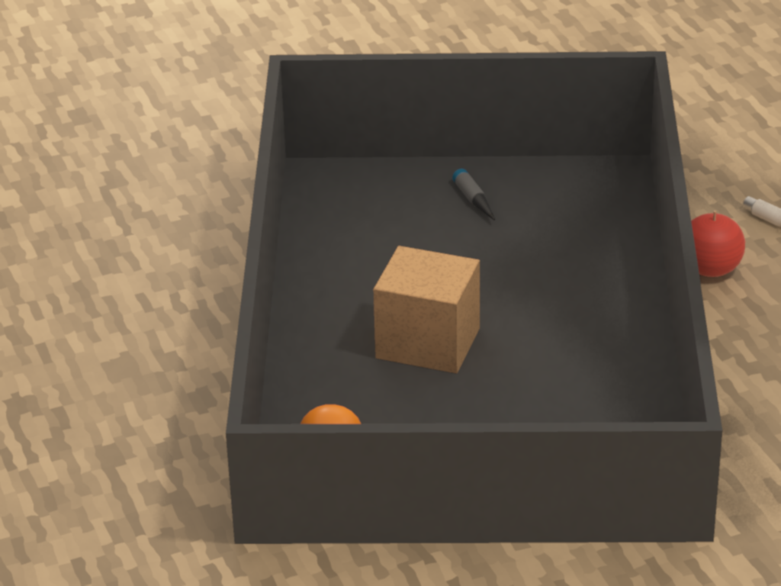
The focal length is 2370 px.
(1) Of the surface at <14, 558> and the marker near <472, 191>, which sits deeper in the scene?
Solution: the marker near <472, 191>
(2) Where along the depth axis is the plug near <763, 210>, counting from the camera (centimetres)? Roughly is fine. Spell it out.
Solution: two hundred thirty-four centimetres
(3) Roughly how far is the box near <427, 309> from the surface at <615, 92> in the actual scene (centimetres)? Roughly is fine. Spell it out.
Solution: forty centimetres
